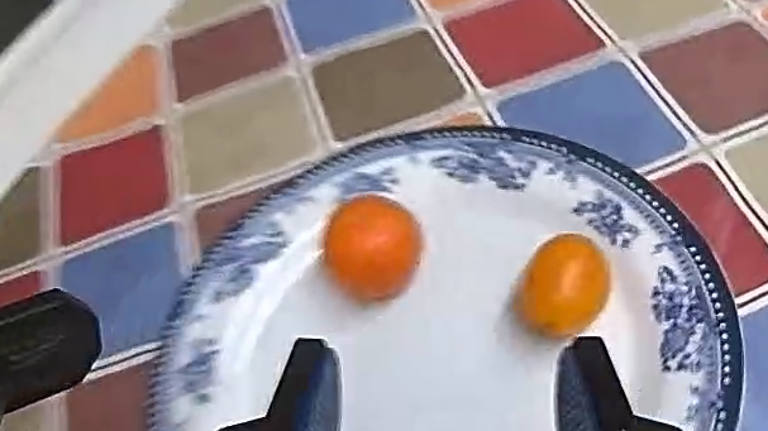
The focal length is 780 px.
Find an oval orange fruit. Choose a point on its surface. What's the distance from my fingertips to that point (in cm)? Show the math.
Where the fingertips would meet: at (453, 366), depth ≈ 12.9 cm
Oval orange fruit: at (375, 236), depth ≈ 29.2 cm
Forward = object depth - fingertip depth = 29.2 - 12.9 = 16.3 cm
Right of the fingertips ≈ -2.8 cm
Down from the fingertips ≈ -0.4 cm
Total distance = sqrt(forward^2 + right^2 + down^2) = sqrt(16.3^2 + (-2.8)^2 + (-0.4)^2) = 16.5 cm
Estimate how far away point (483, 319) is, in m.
0.291
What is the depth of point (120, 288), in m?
0.333
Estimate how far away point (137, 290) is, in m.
0.331
